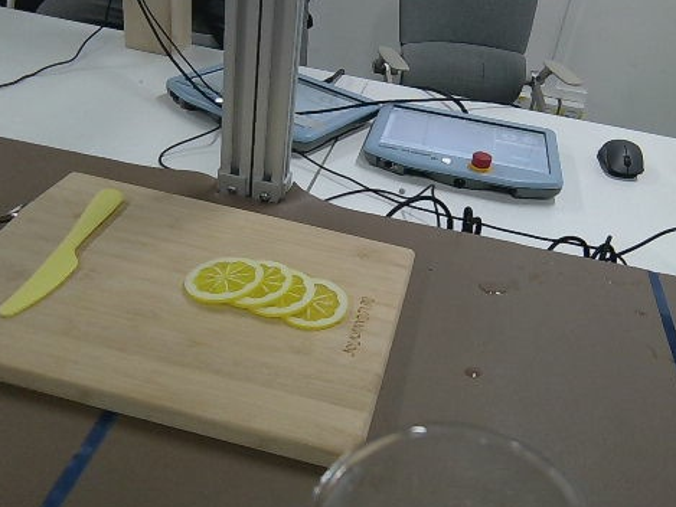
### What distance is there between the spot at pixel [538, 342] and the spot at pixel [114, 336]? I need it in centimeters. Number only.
32

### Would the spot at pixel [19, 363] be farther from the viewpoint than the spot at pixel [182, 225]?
no

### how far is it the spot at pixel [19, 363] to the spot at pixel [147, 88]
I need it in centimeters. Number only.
79

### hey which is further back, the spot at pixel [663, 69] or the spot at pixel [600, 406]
spot at pixel [663, 69]

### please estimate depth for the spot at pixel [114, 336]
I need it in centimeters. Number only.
46

